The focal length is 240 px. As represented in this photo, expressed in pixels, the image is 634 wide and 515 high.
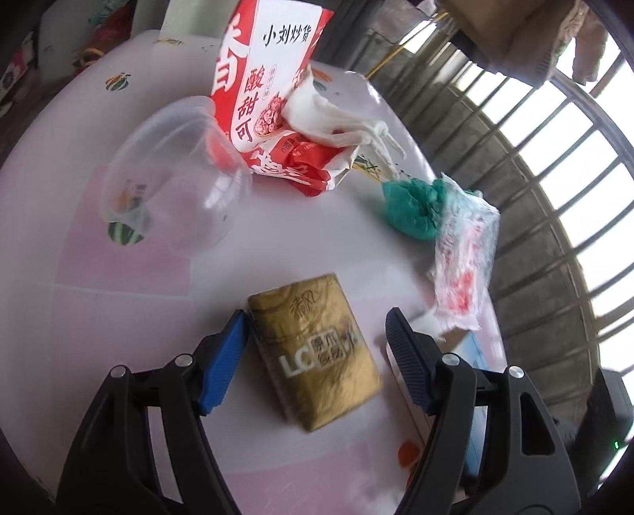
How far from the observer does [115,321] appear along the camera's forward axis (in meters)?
0.09

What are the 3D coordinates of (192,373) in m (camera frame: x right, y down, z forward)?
(-0.043, 0.041, 0.068)

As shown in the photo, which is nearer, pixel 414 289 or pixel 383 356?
pixel 383 356

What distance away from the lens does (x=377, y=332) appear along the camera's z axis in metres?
0.16

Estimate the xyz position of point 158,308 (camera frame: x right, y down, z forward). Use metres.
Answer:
(-0.086, 0.030, 0.109)

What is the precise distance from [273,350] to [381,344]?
0.286 feet

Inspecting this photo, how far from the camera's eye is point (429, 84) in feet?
3.63

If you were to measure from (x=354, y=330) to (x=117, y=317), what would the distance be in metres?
0.13

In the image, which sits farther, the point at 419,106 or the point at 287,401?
the point at 419,106

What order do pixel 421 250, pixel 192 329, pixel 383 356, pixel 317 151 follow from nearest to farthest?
1. pixel 192 329
2. pixel 383 356
3. pixel 317 151
4. pixel 421 250

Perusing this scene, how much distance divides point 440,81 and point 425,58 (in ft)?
0.89

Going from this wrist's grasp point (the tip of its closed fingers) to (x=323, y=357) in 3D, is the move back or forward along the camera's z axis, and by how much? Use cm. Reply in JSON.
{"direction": "back", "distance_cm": 2.3}

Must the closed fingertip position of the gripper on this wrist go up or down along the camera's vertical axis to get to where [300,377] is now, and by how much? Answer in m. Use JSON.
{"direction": "down", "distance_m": 0.021}

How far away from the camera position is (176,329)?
0.11 meters

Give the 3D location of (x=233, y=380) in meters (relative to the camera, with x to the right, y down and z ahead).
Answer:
(-0.044, 0.067, 0.110)

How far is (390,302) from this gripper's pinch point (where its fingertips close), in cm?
7.4

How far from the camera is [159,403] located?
0.06 meters

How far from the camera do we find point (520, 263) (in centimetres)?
69.9

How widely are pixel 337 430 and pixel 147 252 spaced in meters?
0.15

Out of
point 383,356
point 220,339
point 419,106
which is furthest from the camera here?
point 419,106

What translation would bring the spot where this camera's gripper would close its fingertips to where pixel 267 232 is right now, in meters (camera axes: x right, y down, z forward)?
(-0.034, -0.049, 0.032)

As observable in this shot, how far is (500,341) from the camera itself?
0.23 metres

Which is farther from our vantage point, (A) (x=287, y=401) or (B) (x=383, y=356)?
(B) (x=383, y=356)

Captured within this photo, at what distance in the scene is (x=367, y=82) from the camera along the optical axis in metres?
0.47

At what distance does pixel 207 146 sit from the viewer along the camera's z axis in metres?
0.09

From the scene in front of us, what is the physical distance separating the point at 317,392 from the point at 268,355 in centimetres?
2.9
